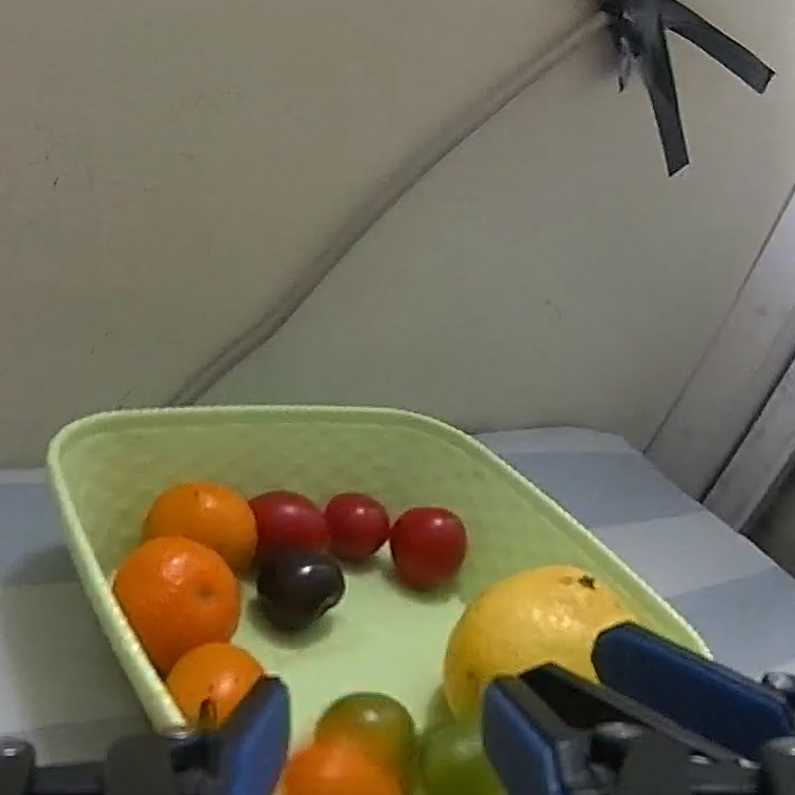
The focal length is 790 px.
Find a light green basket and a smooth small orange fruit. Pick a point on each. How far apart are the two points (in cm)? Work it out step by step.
Light green basket: at (108, 467), depth ≈ 23.5 cm
Smooth small orange fruit: at (208, 514), depth ≈ 23.3 cm
Gap across the image ≈ 3.7 cm
Depth gap = 23.5 - 23.3 = 0.2 cm
Straight-line distance = sqrt(gap across the image^2 + depth gap^2) = sqrt(3.7^2 + 0.2^2) = 3.7 cm
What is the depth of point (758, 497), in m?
0.58
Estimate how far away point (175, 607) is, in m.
0.20
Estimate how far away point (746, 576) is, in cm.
41.5
